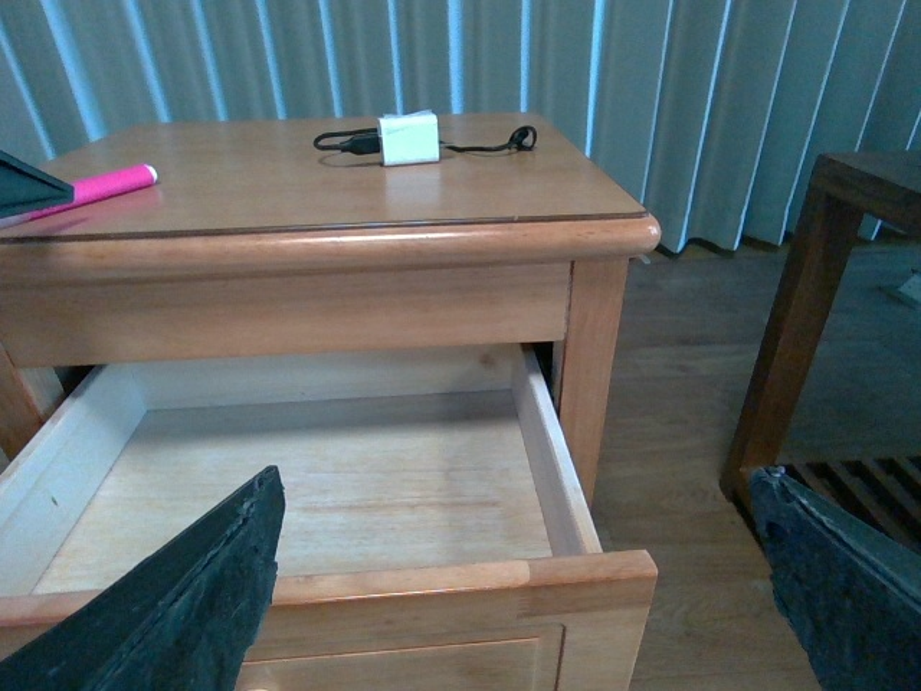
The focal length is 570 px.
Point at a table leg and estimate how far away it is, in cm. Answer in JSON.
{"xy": [829, 222], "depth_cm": 61.4}
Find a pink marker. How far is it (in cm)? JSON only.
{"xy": [97, 187], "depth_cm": 40.1}
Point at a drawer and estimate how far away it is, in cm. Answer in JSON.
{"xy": [487, 572], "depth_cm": 24.5}
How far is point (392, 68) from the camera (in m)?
1.304
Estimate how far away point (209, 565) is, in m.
0.077
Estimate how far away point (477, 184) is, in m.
0.427
